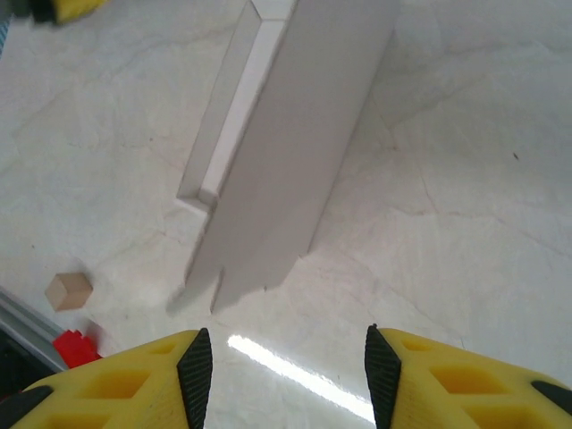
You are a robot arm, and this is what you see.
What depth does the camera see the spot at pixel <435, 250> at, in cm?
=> Roughly 25cm from the viewpoint.
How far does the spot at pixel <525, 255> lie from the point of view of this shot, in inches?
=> Roughly 9in.
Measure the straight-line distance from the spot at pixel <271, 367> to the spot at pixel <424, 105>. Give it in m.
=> Around 0.24m.
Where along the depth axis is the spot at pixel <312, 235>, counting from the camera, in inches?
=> Around 11in.
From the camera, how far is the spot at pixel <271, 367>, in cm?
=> About 29cm from the camera.
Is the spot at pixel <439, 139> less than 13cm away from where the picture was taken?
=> no
